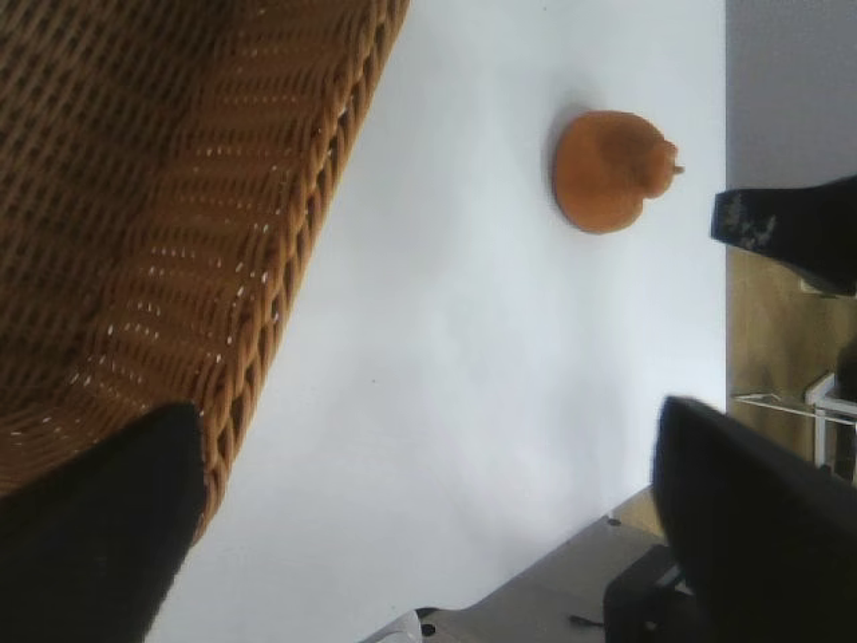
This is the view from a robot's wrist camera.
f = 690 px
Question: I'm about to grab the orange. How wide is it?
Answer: 8.4 cm

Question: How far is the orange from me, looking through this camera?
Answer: 47.4 cm

